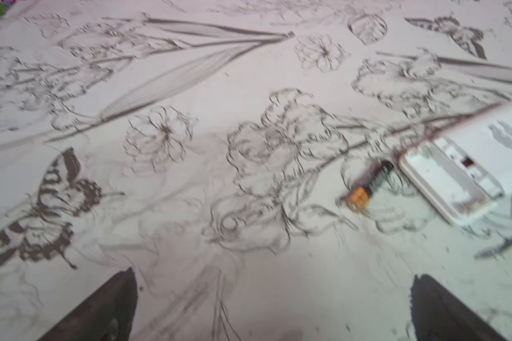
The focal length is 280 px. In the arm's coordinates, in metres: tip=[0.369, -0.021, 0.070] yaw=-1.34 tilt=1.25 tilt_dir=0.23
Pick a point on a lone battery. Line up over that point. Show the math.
Lone battery: pixel (367, 184)
Spot straight below the gripper: (268, 337)
Offset right in the image: about 0.065 m
Offset up in the image: about 0.075 m
Image right, in the arm's axes = (cos(yaw), sin(yaw)) = (cos(-1.34), sin(-1.34)) = (0.229, -0.973)
Image up, in the arm's axes = (-sin(yaw), cos(yaw)) = (0.973, 0.229)
Move = offset right * image right + offset up * image up = 0.065 * (0.229, -0.973) + 0.075 * (0.973, 0.229) = (0.088, -0.046) m
Target = tip + move = (0.369, -0.021) + (0.088, -0.046) = (0.457, -0.067) m
Distance to move = sqrt(0.088^2 + (-0.046)^2) = 0.099 m
Already lined up (within 0.02 m)? 0.099 >= 0.02, so no
